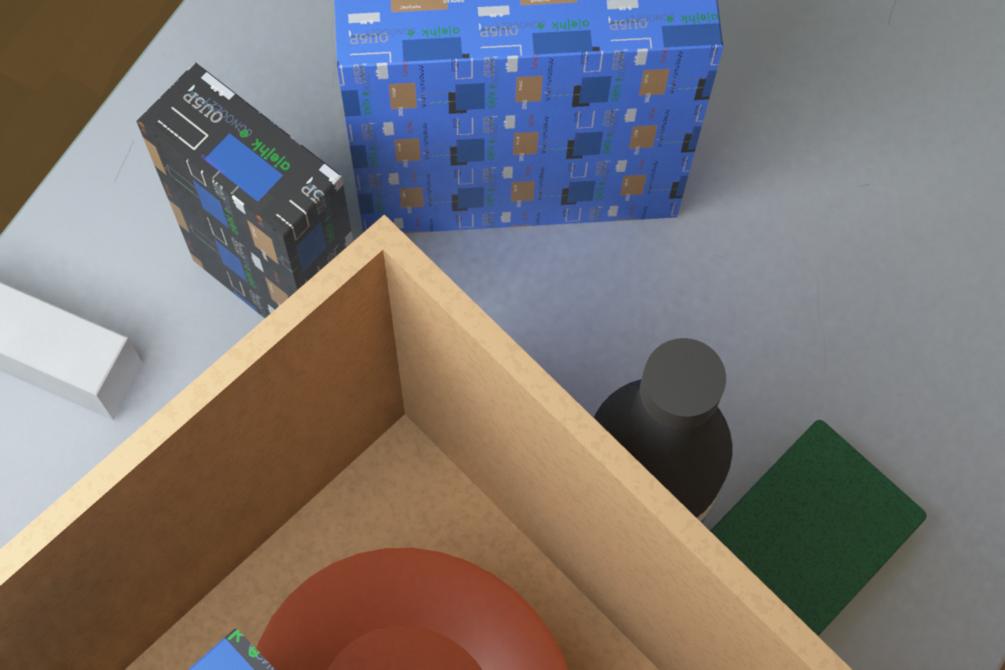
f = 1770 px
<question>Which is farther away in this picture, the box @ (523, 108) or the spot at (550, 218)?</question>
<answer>The spot at (550, 218).</answer>
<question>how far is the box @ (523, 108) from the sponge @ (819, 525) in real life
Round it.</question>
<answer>0.24 m.</answer>
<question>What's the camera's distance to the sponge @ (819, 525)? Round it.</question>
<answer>0.84 m.</answer>
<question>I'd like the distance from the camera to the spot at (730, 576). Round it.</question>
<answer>0.63 m.</answer>
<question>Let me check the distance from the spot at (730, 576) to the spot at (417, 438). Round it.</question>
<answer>0.27 m.</answer>
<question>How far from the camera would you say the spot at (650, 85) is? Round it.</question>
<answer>0.77 m.</answer>
